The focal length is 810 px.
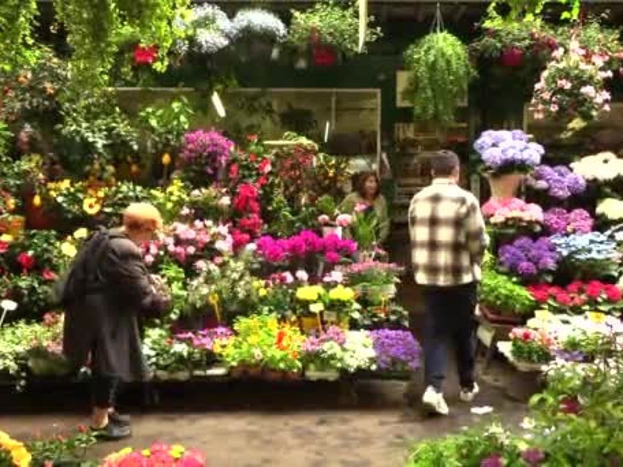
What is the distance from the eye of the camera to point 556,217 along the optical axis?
679 cm

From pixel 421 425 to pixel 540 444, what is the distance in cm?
244

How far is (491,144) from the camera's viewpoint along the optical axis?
22.0 ft

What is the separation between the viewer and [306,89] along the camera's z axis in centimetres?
893

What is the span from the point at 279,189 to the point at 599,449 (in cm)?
445

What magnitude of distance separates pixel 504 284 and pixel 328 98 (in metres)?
3.65

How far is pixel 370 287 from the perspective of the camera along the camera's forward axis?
6.15 meters

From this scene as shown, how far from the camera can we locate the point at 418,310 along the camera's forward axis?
8.56 m

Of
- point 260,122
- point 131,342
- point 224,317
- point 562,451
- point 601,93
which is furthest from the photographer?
point 260,122

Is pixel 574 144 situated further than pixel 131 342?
Yes

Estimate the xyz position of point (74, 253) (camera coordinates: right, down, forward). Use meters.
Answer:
(-1.80, 0.15, 6.19)

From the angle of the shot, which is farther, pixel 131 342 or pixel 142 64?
pixel 142 64

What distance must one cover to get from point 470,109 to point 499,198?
257 centimetres

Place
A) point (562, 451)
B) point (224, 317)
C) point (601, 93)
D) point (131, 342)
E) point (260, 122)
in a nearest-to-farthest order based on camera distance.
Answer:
point (562, 451)
point (131, 342)
point (224, 317)
point (601, 93)
point (260, 122)

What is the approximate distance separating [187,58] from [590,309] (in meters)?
4.17

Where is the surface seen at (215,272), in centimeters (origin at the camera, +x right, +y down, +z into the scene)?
(-71, 29, 596)

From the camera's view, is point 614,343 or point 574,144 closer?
point 614,343

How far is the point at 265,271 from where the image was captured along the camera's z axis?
20.7 ft

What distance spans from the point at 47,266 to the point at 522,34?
4803 millimetres

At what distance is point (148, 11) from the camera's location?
2.79 m

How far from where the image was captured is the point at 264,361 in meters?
5.41

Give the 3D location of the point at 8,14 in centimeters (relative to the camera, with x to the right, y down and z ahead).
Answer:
(-107, -77, 286)

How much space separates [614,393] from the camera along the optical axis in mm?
2790
